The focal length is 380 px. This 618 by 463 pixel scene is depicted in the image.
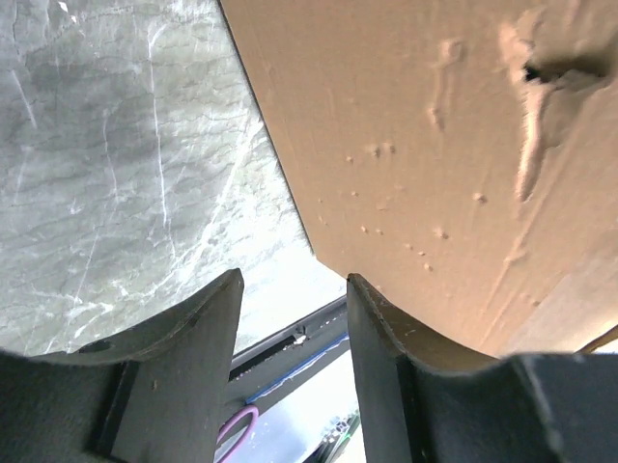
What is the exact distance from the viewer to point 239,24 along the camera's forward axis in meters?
0.16

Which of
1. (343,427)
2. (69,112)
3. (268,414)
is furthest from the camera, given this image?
(343,427)

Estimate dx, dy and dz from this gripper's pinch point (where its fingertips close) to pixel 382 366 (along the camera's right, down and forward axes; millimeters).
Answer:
(21, 9, -73)

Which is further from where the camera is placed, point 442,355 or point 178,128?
point 178,128

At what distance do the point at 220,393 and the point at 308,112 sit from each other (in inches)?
4.83

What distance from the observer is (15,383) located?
0.130 feet

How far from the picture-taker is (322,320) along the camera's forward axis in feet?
1.51

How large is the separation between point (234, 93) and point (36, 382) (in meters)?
0.17

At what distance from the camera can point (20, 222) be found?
6.02 inches

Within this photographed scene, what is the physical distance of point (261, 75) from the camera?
0.590ft

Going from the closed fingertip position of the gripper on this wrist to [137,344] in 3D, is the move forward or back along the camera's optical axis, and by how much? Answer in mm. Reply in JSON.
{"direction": "back", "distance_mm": 73}

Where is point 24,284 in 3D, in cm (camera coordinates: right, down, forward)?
(-12.8, 2.3, 16.9)

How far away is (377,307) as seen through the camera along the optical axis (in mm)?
103

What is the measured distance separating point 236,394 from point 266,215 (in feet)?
0.74

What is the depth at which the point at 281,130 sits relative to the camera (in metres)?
0.21

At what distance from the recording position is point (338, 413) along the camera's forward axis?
849 mm

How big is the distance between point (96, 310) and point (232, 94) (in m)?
0.14

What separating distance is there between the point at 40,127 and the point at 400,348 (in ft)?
0.49

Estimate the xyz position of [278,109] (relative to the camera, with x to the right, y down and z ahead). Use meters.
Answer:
(-0.015, -0.064, 0.193)

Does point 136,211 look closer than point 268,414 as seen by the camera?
Yes

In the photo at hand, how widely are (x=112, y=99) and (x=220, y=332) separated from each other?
0.349ft

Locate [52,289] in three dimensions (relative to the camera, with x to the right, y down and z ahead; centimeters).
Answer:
(-12.3, 2.7, 18.0)

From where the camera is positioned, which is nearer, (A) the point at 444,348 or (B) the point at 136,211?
(A) the point at 444,348

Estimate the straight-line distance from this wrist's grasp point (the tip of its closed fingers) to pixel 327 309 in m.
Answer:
0.31

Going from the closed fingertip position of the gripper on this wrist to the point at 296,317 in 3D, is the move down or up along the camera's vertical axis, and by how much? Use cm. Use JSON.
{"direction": "down", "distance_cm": 7.2}

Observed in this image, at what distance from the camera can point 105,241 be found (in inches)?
7.33

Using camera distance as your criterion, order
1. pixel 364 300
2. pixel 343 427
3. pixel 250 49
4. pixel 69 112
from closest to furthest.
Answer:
pixel 364 300
pixel 69 112
pixel 250 49
pixel 343 427
